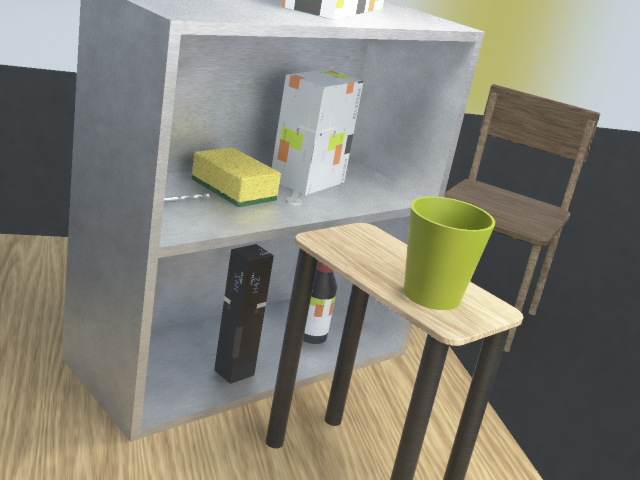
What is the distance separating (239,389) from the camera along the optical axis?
3.836ft

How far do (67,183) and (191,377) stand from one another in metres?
2.820

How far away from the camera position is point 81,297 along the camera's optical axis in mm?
1105

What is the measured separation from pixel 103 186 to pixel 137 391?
0.837ft

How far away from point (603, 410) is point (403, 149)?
6.094ft

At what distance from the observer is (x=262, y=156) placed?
1.268 metres

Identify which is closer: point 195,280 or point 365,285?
point 365,285

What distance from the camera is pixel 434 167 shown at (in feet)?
4.065

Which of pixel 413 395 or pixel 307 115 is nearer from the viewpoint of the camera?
pixel 413 395

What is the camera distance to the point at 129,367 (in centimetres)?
102.1

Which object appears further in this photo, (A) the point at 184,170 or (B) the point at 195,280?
(B) the point at 195,280

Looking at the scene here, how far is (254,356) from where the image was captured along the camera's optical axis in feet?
3.900

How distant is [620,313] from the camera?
3517mm

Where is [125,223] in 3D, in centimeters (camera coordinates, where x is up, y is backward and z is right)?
(1.9, -97.6, -22.9)

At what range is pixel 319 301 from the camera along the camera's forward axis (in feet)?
4.219

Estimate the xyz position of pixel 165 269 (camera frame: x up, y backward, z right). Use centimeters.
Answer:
(-4.4, -124.0, -23.1)

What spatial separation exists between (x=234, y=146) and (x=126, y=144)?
0.295 m
